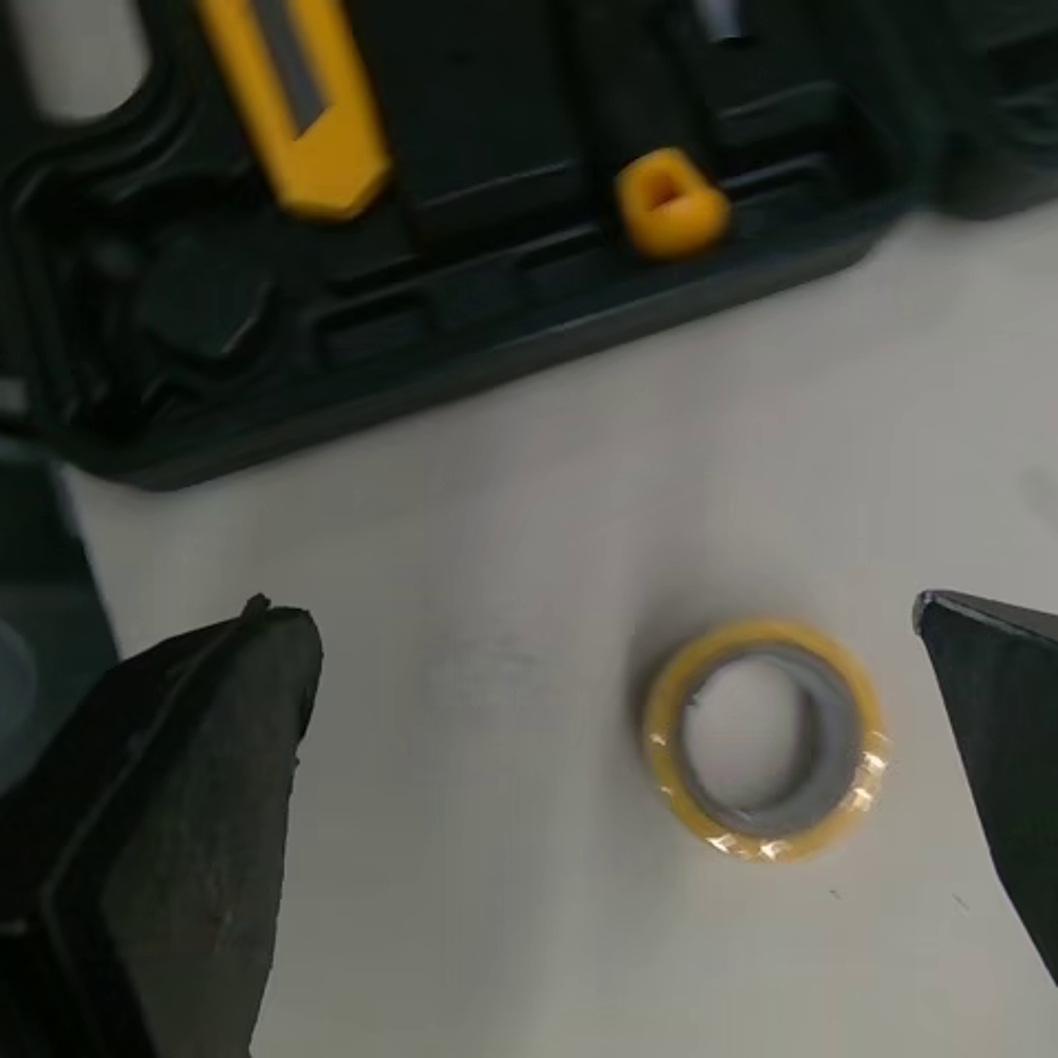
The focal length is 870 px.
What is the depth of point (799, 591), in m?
0.187
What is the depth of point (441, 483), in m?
0.192
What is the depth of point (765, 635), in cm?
17.6
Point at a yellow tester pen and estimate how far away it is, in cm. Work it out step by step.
Position in the image: (287, 54)
Edges: (245, 121), (364, 74)
Size in pixels = √((364 − 245)² + (121 − 74)²) = 128 px
True size ≈ 2.7 cm
Depth = focal length × true size / size in pixels = 870 × 2.7 / 128 = 18.4 cm
